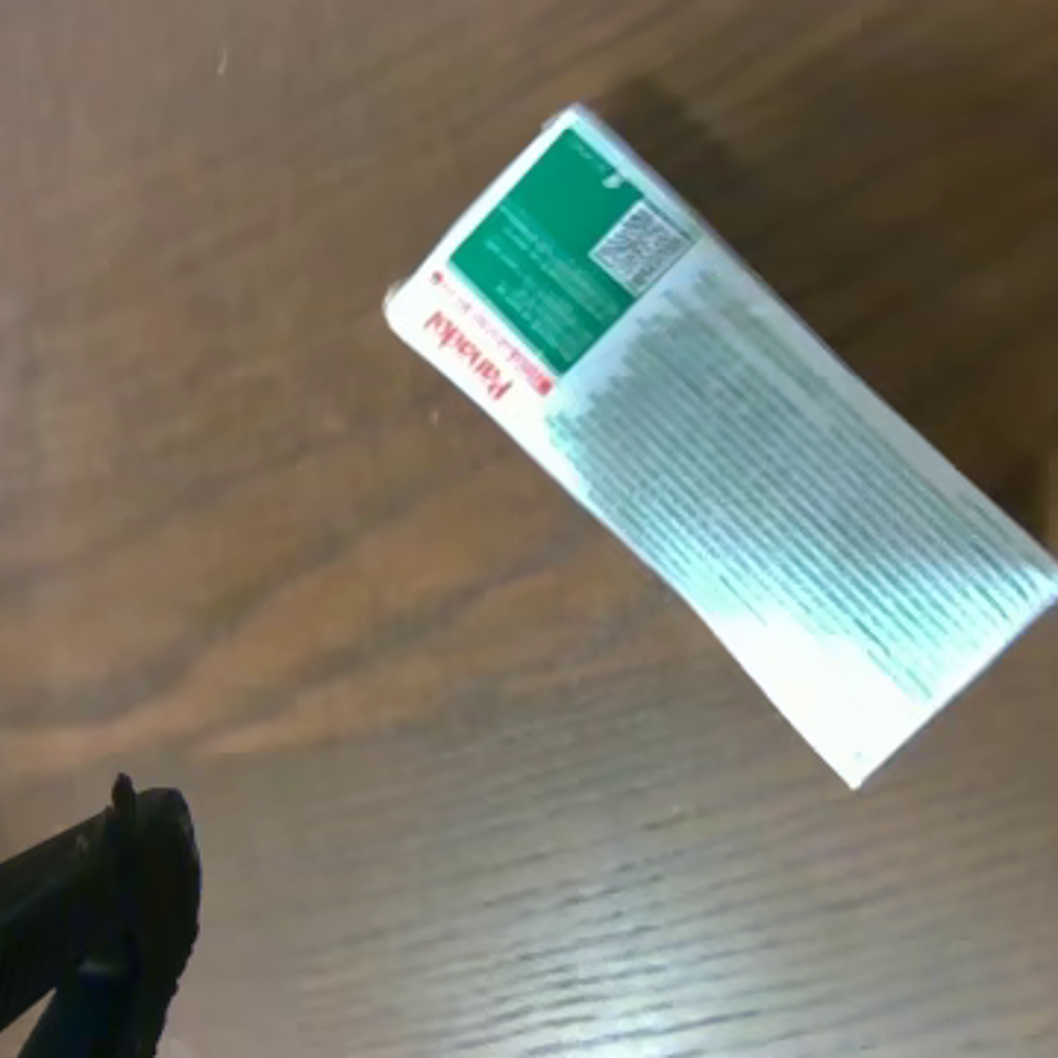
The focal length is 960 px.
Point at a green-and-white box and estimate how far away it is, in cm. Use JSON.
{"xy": [859, 574], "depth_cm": 15.3}
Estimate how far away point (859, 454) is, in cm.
15.5
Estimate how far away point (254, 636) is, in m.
0.211
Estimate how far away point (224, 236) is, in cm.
21.8
